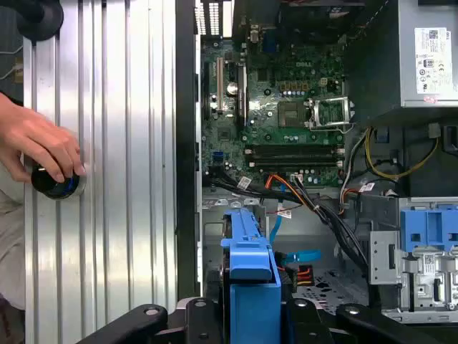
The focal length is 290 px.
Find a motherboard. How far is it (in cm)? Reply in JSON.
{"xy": [265, 89], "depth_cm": 47.0}
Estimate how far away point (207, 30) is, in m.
0.448
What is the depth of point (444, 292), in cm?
32.6
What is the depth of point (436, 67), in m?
0.332
